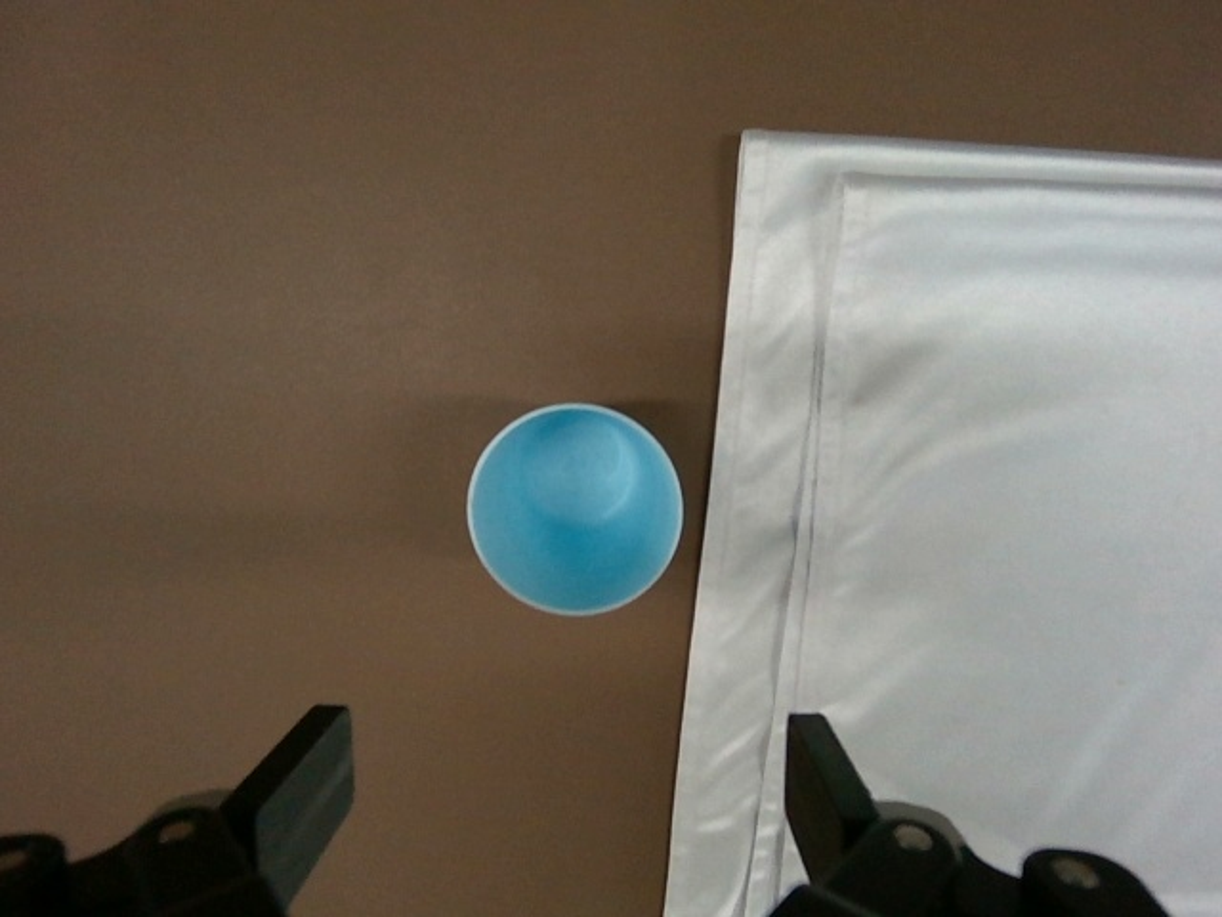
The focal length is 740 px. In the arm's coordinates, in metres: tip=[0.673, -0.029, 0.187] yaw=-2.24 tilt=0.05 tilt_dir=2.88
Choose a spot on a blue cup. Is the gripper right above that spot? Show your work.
Blue cup: pixel (575, 507)
Going straight down, the gripper lands at: (583, 586)
Error right in the picture ≈ -0.004 m
Error up in the picture ≈ 0.018 m
Picture right, in the arm's axes = (cos(yaw), sin(yaw)) = (cos(-2.24), sin(-2.24)) = (-0.620, -0.784)
Picture up, in the arm's axes = (-sin(yaw), cos(yaw)) = (0.784, -0.620)
Move = error right · picture right + error up · picture up = -0.004 · (-0.620, -0.784) + 0.018 · (0.784, -0.620) = (0.017, -0.008) m
New position = tip + move = (0.673, -0.029) + (0.017, -0.008) = (0.690, -0.037) m
Distance to move = √(0.017² + (-0.008)²) = 0.019 m
Lined up (within 0.02 m)? 0.019 < 0.02, so yes
